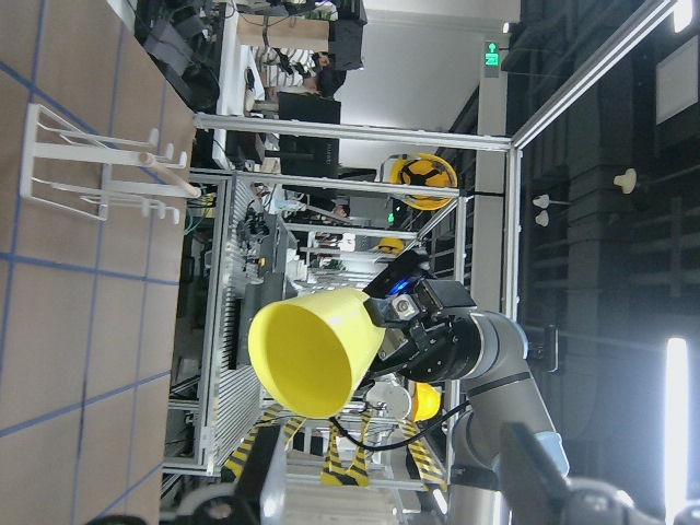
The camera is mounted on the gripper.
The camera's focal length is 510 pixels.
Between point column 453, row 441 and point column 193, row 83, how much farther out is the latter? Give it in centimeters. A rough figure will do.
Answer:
74
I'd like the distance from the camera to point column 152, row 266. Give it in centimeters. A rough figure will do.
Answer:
120
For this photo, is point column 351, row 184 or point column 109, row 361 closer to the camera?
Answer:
point column 109, row 361
